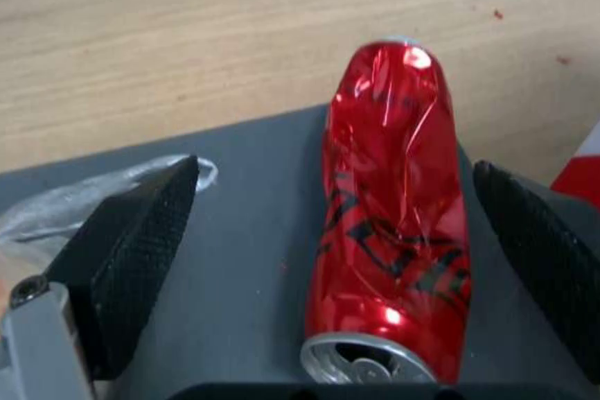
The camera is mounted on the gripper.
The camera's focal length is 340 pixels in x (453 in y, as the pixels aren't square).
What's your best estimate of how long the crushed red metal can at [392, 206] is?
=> It measures roughly 0.121 metres.
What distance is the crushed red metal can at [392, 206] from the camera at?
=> Around 0.148 metres.
